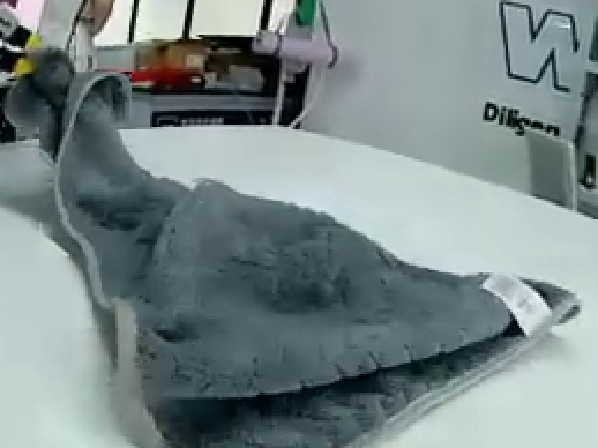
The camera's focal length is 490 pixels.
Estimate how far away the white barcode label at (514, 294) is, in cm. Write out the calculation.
Actual size ≈ 5.2 cm
Opposite edges: (497, 275), (544, 327)
Apparent size = √((544 - 497)² + (327 - 275)²) = 70 px
Depth = focal length × actual size / apparent size = 490 × 5.2 / 70 = 36.4 cm
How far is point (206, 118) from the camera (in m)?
2.47
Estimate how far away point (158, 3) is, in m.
4.19
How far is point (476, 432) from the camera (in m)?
0.25
